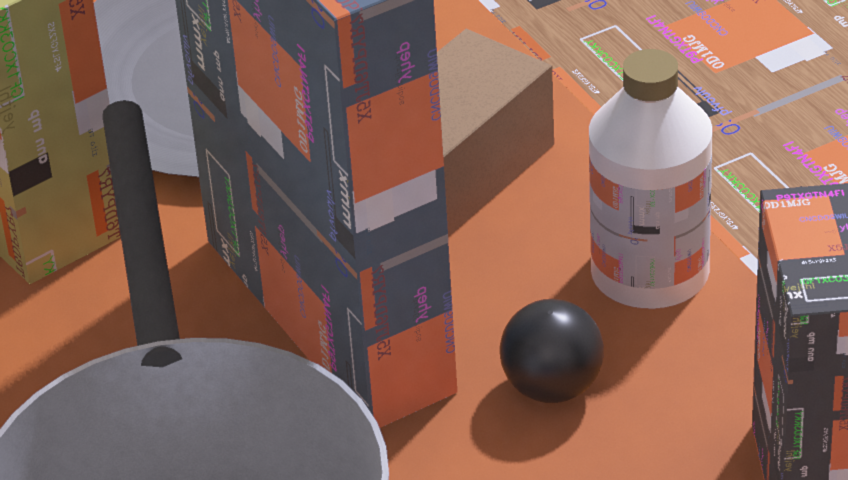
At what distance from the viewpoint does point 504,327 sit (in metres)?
1.581

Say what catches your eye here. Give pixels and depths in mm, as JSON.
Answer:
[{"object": "ball", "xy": [551, 350], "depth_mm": 1495}]

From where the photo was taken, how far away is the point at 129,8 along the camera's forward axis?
1.811m

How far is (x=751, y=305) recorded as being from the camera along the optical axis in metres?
1.585

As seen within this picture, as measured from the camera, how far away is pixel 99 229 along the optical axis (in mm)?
1642

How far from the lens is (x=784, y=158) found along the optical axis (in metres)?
2.949

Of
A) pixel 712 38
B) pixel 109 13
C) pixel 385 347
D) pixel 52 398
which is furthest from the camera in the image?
pixel 712 38

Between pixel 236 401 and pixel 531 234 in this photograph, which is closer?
pixel 236 401

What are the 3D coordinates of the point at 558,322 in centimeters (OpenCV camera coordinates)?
(7.2, 4.4, 150.0)

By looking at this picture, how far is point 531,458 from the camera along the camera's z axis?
59.15 inches

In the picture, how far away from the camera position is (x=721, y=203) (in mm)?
2899

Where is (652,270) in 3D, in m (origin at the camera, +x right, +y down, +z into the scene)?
(0.128, 0.017, 1.568)

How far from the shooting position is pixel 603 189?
1547mm

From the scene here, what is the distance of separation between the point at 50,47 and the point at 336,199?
216mm

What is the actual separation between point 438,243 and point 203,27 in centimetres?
17.8

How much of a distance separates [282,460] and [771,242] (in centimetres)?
28.1

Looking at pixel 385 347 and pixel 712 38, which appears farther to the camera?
pixel 712 38

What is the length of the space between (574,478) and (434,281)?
12.9 centimetres
